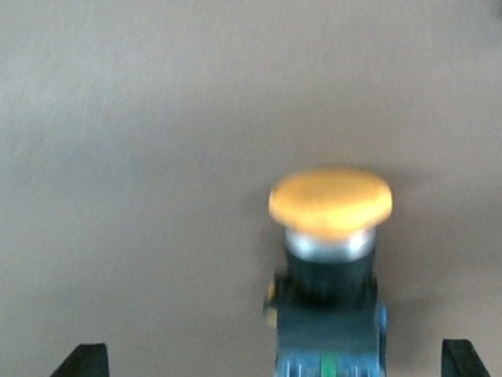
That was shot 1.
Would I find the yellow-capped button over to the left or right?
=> right
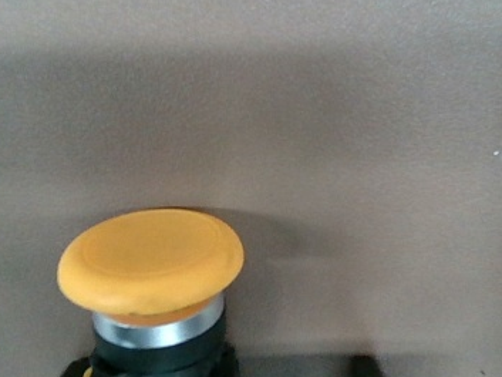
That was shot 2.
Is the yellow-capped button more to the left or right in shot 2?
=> left
